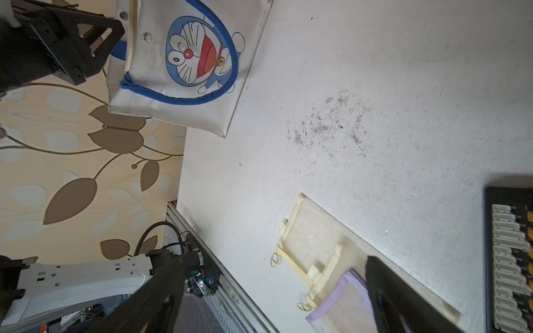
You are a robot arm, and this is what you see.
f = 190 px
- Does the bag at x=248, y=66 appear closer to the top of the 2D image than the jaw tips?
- yes
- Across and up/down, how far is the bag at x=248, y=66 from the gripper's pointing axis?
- 5.9 centimetres to the left, 8.2 centimetres up
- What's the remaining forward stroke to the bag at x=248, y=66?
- roughly 43.0 centimetres
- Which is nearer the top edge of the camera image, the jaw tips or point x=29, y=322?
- the jaw tips
